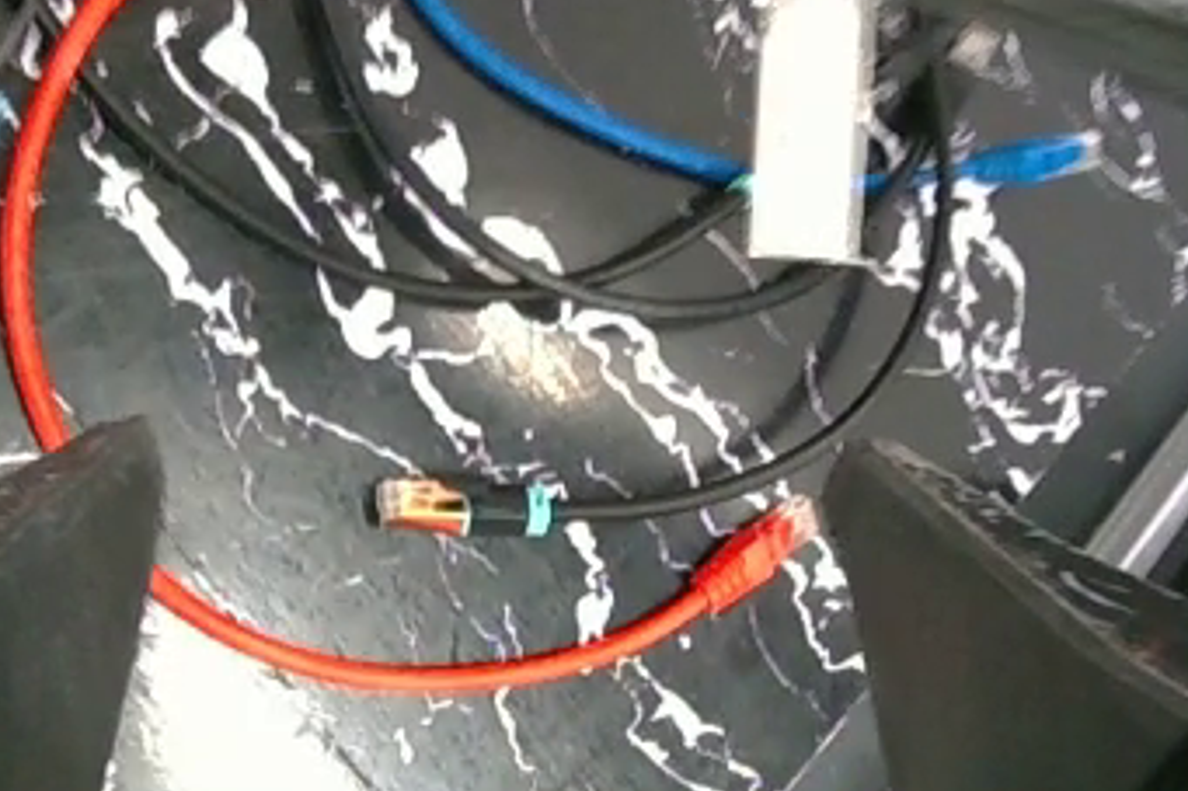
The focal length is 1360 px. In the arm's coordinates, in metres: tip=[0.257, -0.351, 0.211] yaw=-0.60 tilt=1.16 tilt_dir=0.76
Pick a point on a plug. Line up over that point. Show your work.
Plug: pixel (1026, 158)
Where the gripper would land: (153, 560)
Gap right in the picture ~ 0.268 m
Gap up in the picture ~ 0.137 m
Picture right, in the arm's axes = (cos(yaw), sin(yaw)) = (cos(-0.60), sin(-0.60)) = (0.825, -0.565)
Picture up, in the arm's axes = (-sin(yaw), cos(yaw)) = (0.565, 0.825)
Move = gap right * picture right + gap up * picture up = 0.268 * (0.825, -0.565) + 0.137 * (0.565, 0.825) = (0.299, -0.038) m
New position = tip + move = (0.257, -0.351) + (0.299, -0.038) = (0.556, -0.389) m
Distance to move = sqrt(0.299**2 + (-0.038)**2) = 0.301 m
Already lined up (within 0.02 m)? 0.301 >= 0.02, so no
